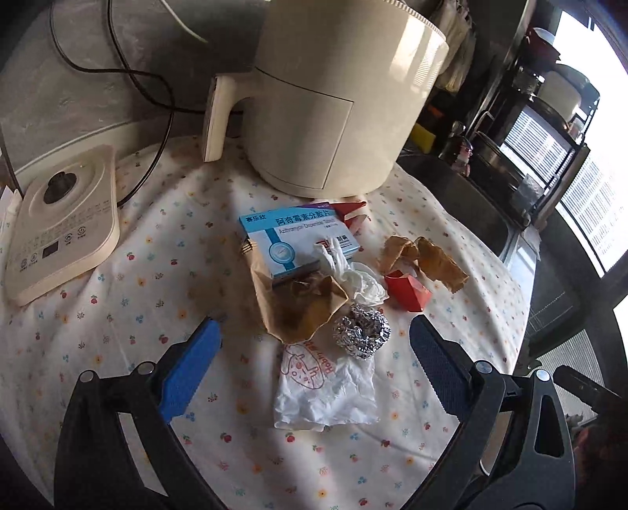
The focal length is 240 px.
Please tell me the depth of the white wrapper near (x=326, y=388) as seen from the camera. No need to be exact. Around 0.16 meters
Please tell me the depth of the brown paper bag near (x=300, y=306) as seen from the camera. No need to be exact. Around 0.17 meters
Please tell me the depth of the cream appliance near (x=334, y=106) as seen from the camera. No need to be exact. Around 0.20 meters
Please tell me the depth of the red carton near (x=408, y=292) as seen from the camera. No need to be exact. Around 0.21 meters
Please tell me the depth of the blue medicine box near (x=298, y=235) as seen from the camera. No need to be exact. Around 0.22 meters
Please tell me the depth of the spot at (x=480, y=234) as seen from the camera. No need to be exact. Around 0.55 meters
